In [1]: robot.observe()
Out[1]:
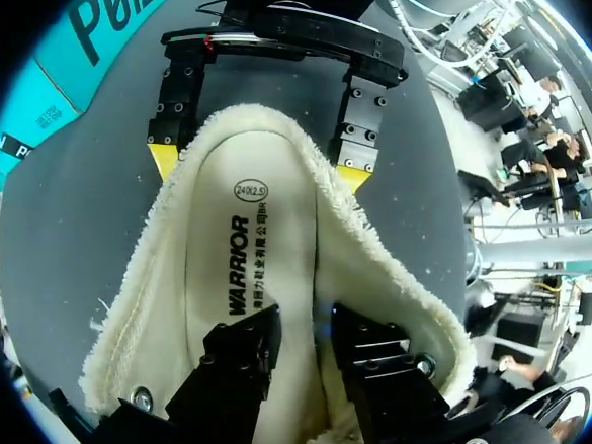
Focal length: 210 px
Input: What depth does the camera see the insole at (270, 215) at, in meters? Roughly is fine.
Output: It's roughly 0.10 metres from the lens.
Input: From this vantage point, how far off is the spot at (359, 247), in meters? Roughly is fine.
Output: The depth is 0.08 metres.
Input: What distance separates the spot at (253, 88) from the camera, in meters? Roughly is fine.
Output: 0.14 metres or so.
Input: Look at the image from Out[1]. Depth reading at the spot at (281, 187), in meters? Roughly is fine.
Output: The depth is 0.10 metres.
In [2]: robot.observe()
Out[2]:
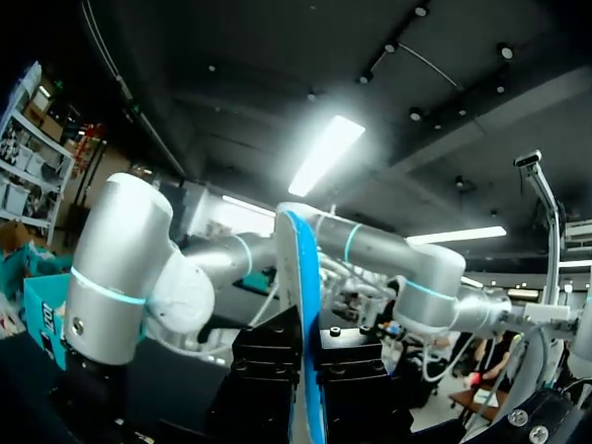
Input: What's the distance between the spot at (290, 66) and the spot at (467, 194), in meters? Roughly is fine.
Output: Around 2.92 metres.
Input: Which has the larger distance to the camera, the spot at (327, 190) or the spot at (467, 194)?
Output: The spot at (327, 190) lies farther out.
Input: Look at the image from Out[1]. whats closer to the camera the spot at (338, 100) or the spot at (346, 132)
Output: The spot at (346, 132) is closer to the camera.
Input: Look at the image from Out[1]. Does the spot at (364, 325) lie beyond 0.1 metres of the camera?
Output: No.
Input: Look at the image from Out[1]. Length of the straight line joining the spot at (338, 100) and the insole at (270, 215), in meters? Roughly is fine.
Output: That's roughly 0.12 metres.
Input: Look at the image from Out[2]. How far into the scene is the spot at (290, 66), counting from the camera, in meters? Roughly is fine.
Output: Estimated at 1.71 metres.
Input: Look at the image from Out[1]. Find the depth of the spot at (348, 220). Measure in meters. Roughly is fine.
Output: The camera is 0.09 metres from the spot at (348, 220).
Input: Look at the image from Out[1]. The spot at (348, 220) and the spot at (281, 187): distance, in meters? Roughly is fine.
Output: Just about 0.04 metres.
